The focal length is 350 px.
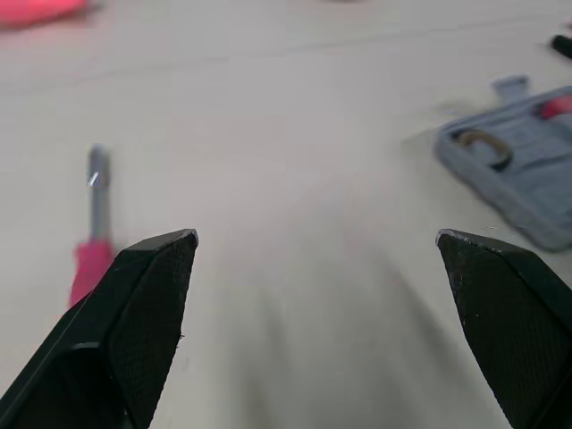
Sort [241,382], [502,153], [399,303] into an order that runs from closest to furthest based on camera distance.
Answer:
[241,382]
[399,303]
[502,153]

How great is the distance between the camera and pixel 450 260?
94 mm

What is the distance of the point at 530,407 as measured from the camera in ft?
0.209

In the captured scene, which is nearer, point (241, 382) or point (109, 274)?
point (109, 274)

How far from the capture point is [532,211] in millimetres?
233

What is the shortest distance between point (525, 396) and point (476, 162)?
0.226m

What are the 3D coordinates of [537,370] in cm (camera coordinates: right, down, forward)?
(4.5, 2.9, 6.2)

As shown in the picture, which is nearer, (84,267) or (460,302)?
(460,302)

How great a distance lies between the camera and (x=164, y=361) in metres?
0.075

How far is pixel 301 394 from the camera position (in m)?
0.155

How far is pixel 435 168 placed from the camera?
0.267 metres

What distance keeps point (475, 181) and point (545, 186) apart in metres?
0.050

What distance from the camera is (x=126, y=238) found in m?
0.207

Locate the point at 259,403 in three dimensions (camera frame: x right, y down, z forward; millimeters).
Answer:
(-11, 82, 150)

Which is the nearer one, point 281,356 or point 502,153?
point 281,356

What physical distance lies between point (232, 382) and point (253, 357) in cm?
1.5

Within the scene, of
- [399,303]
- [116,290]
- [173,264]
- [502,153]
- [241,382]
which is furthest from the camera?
[502,153]

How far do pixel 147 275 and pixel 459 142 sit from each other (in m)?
0.271

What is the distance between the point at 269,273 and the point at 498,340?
0.134 metres

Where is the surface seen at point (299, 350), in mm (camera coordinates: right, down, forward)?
(7, 67, 170)

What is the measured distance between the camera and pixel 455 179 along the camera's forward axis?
259 millimetres

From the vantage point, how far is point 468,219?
233mm

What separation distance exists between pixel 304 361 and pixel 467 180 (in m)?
0.180
